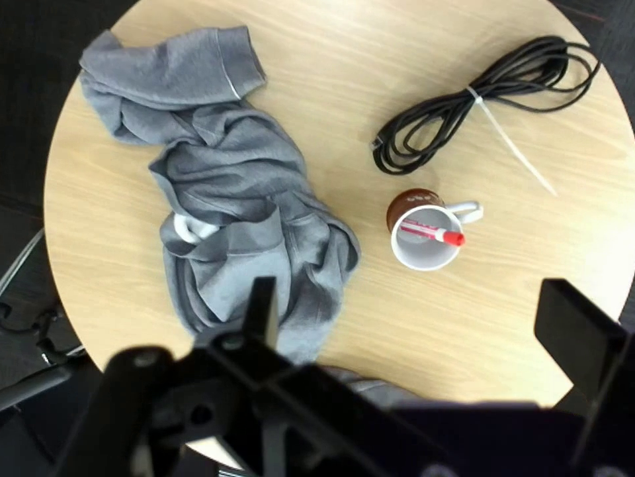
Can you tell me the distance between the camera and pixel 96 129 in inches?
27.83

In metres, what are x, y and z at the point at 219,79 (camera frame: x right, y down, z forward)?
(-0.128, -0.207, 0.631)

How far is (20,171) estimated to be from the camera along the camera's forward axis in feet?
4.93

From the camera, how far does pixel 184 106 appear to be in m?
0.65

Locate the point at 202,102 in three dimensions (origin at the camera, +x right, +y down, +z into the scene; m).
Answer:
(-0.151, -0.179, 0.639)

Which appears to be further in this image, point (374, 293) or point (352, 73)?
point (374, 293)

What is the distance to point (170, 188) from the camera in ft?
2.13

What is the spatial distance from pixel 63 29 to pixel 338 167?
42.65 inches

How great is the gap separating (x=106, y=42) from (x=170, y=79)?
103 mm

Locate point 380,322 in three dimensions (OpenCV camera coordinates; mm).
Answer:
(104, 138, 802)

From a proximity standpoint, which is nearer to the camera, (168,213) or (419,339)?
(168,213)

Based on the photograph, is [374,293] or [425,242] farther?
[374,293]

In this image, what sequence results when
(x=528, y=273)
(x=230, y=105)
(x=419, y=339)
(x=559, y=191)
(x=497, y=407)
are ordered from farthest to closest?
(x=419, y=339)
(x=528, y=273)
(x=559, y=191)
(x=230, y=105)
(x=497, y=407)

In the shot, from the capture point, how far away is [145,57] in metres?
0.63

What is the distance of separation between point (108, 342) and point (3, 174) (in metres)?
0.98

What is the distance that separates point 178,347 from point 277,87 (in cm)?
46.6

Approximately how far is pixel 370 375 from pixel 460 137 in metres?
0.42

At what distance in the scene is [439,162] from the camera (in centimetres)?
70.5

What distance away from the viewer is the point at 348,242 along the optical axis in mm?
729

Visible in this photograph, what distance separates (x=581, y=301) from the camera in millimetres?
138

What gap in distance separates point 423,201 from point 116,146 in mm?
452

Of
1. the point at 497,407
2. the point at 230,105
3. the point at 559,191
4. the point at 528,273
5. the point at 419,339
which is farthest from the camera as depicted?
the point at 419,339

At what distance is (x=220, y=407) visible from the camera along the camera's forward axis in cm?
11.5
